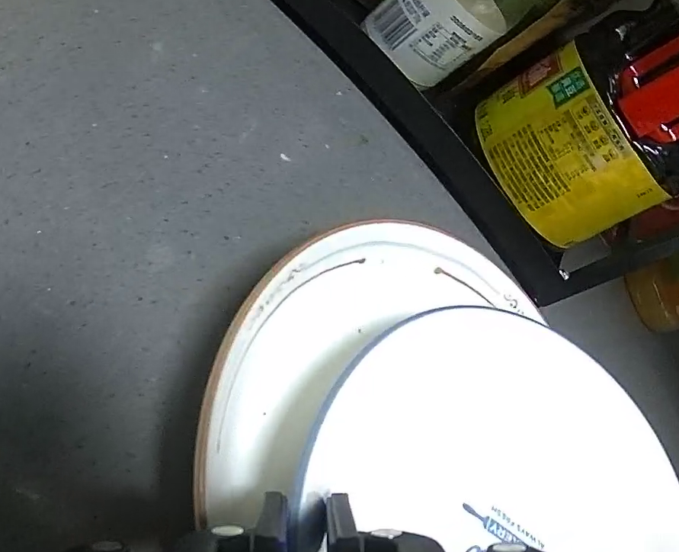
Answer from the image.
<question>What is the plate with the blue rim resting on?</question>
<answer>It is resting on another plate, which has a brown rim.</answer>
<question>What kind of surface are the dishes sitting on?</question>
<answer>They are sitting on a grey, speckled countertop.</answer>
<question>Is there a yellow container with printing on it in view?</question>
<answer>Yes, there is a yellow container with printing on it.</answer>
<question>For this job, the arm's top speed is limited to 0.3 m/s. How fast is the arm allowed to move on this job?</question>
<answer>The arm may move at up to 0.3 m/s.</answer>
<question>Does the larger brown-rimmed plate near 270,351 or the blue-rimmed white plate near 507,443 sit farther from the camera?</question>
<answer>The blue-rimmed white plate</answer>
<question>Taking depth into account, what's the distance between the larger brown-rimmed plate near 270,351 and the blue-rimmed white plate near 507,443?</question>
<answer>107 mm</answer>
